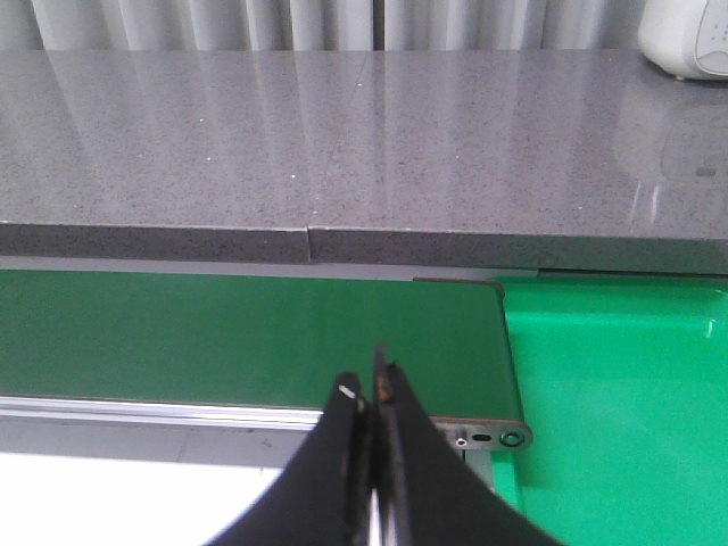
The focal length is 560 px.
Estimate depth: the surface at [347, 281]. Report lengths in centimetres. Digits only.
50.1

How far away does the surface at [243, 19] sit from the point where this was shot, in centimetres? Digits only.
106.1

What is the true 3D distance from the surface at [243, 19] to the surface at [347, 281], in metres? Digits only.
0.760

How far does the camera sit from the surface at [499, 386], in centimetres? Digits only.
40.1

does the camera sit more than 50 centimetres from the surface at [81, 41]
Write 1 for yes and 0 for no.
1

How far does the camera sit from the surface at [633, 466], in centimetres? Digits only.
42.1

